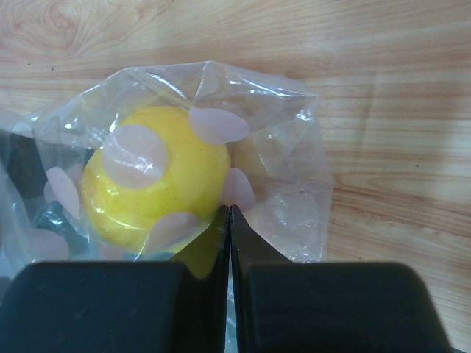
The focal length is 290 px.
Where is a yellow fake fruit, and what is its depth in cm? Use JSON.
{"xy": [123, 212], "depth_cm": 12.4}
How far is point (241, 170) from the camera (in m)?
0.155
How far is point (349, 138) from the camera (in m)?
0.123
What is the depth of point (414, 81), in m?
0.103
